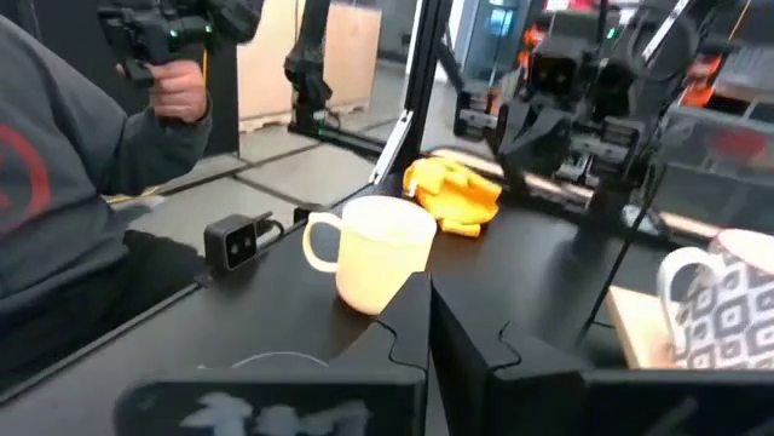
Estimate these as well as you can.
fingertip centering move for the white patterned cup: Right 8.7 inches, then down 4.2 inches.
